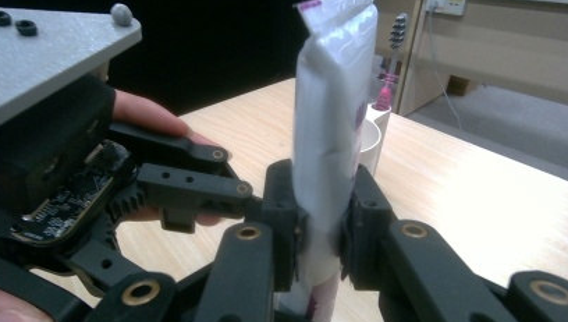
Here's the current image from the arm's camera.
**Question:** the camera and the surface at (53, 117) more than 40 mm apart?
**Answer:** yes

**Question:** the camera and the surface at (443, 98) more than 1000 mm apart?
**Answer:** yes

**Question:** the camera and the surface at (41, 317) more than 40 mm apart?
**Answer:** yes

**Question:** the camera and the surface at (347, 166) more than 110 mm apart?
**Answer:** no

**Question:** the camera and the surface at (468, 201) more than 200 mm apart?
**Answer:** yes

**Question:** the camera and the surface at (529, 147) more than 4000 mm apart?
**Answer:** no

